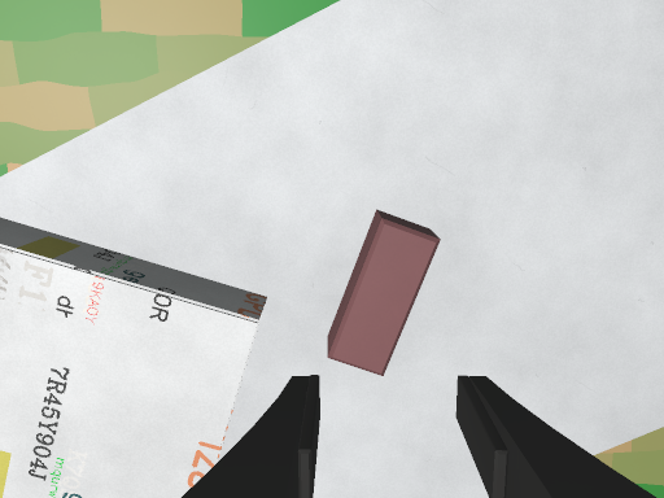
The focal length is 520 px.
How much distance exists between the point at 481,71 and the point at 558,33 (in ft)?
0.10

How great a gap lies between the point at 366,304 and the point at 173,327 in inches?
2.72

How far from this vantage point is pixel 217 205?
20.1 cm

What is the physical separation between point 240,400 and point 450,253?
10.7 cm

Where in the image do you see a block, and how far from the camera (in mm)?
[380, 292], 184 mm

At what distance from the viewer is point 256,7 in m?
0.18

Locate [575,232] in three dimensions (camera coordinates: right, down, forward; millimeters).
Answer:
(96, -6, 204)

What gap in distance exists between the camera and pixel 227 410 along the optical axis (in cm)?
19.0

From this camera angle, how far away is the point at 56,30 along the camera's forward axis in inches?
7.34

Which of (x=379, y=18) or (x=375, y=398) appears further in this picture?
(x=375, y=398)

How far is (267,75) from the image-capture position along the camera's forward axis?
0.19 meters

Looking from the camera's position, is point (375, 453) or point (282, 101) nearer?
point (282, 101)

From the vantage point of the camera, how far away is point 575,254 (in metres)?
0.21

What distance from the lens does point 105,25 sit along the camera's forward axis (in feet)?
0.61

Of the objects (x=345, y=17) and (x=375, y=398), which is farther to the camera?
(x=375, y=398)

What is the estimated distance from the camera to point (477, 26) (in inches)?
7.35

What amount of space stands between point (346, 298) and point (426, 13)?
108 mm

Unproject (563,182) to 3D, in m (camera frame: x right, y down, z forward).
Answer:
(0.089, -0.026, 0.199)
